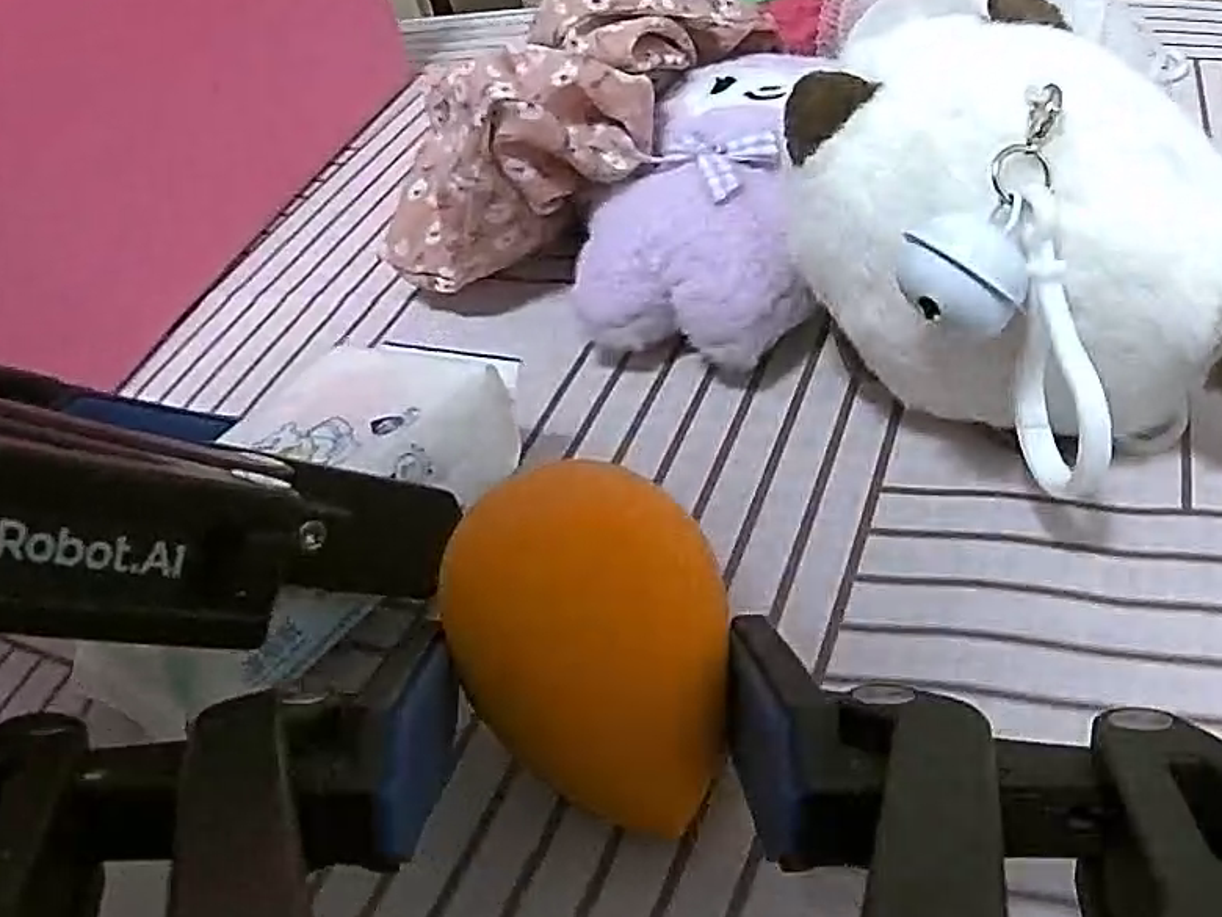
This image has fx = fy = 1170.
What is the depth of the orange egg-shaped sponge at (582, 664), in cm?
15.3
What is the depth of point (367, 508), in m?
0.155
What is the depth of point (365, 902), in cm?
14.9
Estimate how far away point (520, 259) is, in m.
0.282
